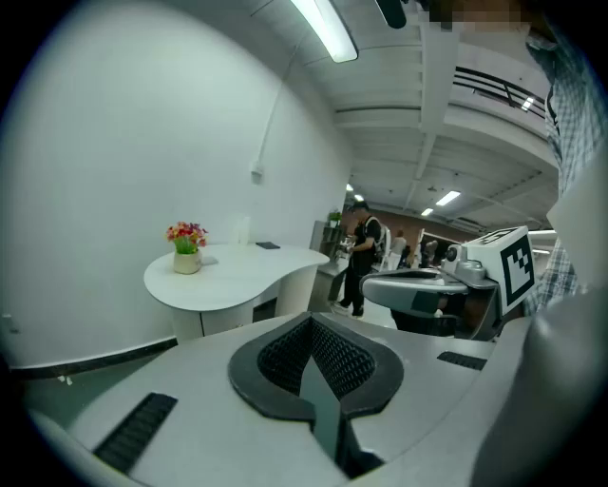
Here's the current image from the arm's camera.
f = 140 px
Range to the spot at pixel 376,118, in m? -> Roughly 1.31 m from the viewpoint.
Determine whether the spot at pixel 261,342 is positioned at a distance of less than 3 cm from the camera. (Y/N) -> N
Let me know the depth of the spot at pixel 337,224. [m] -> Around 2.22 m.
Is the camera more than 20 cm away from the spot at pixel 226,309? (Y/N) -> Y
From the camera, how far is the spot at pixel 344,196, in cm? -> 255 cm.
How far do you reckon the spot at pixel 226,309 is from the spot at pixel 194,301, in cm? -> They're about 10 cm apart.
